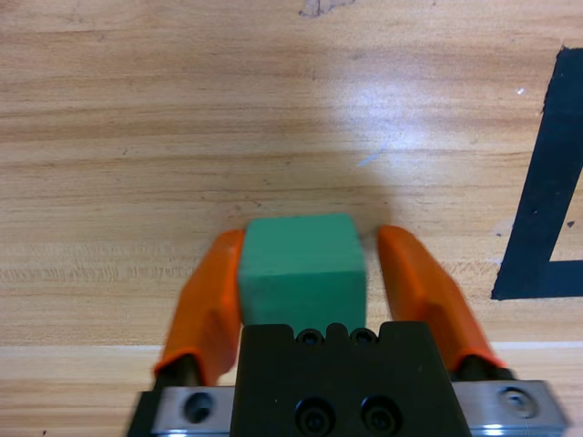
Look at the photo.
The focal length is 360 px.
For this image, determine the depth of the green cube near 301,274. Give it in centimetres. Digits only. 11
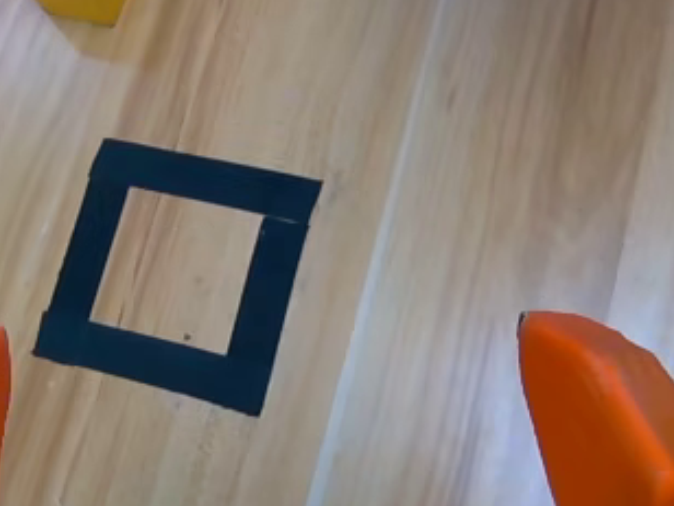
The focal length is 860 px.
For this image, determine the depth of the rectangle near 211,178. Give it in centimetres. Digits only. 37
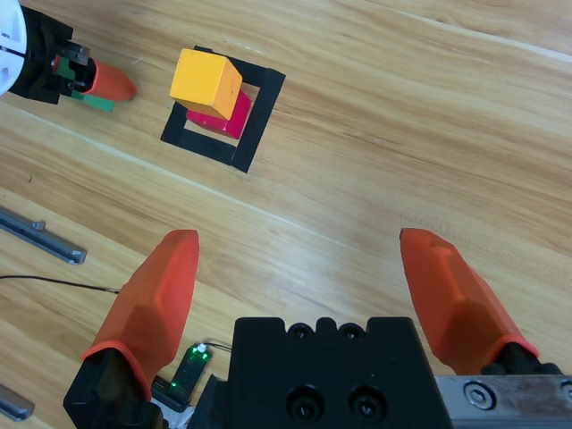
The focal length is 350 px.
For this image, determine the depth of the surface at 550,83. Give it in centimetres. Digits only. 29
